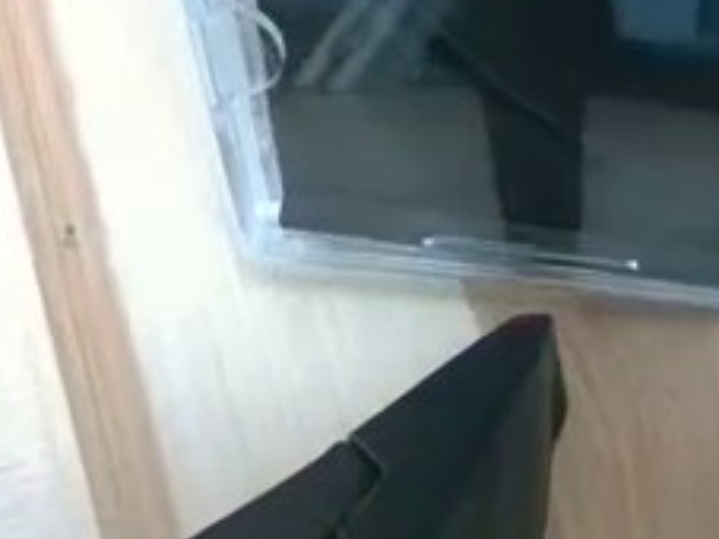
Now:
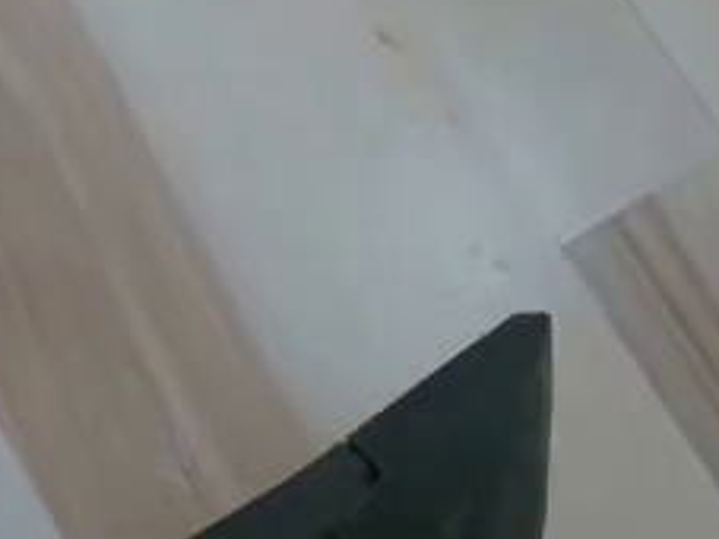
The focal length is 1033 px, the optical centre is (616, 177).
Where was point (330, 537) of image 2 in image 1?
on the gripper
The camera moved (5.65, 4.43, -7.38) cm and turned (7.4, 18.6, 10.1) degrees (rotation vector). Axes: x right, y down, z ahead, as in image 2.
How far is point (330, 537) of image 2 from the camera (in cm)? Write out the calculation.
In image 1: it moves with the camera, so can't triangulate
Estimated depth ≈ 6.1 cm
